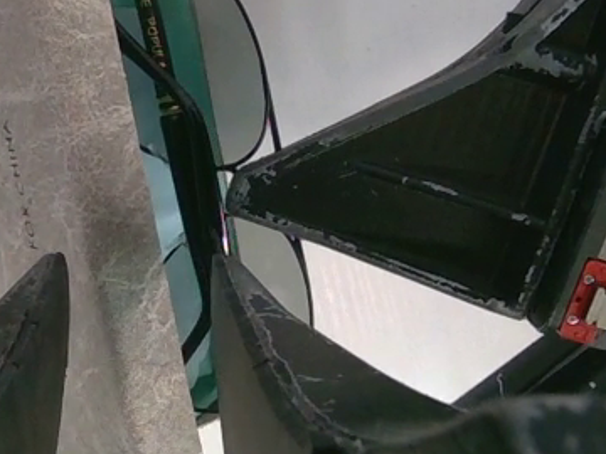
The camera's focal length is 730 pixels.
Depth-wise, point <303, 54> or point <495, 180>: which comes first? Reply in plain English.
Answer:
Point <495, 180>.
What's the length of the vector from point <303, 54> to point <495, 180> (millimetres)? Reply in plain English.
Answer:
Close to 111 millimeters.
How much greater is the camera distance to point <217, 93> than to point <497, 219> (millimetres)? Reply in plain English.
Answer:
Depth difference is 59 millimeters.
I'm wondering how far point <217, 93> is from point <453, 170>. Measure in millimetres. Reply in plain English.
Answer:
roughly 97 millimeters
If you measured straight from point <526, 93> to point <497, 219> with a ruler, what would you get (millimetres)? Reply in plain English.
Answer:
About 32 millimeters.
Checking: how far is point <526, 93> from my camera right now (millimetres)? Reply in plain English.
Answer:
Close to 195 millimeters.
